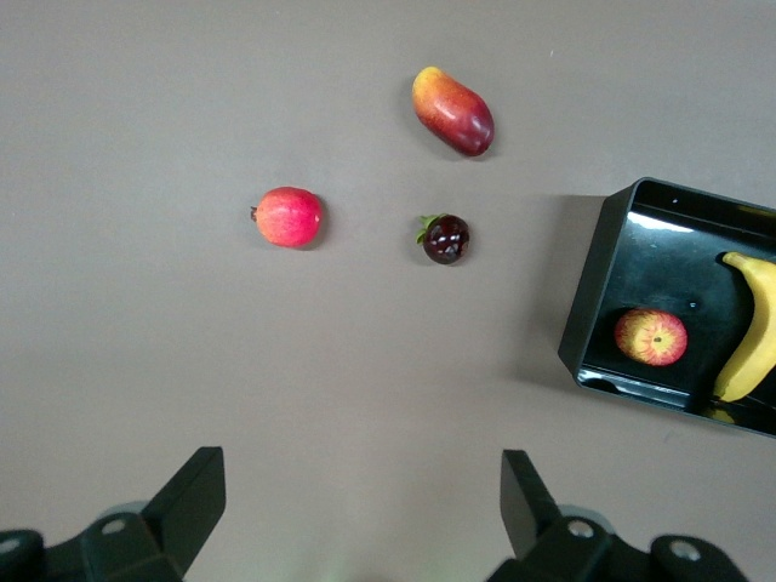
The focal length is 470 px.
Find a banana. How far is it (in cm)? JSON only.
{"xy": [747, 340], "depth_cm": 59.5}
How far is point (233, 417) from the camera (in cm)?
66.4
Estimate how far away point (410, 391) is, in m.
0.645
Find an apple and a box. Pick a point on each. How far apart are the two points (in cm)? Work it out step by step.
Apple: at (650, 337), depth ≈ 55.5 cm
Box: at (592, 303), depth ≈ 53.6 cm
Gap in the image plane ≈ 8.8 cm
Depth gap = 55.5 - 53.6 = 1.9 cm
Total distance = √(gap in the image plane² + depth gap²) = √(8.8² + 1.9²) = 9.0 cm
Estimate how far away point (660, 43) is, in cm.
57.4
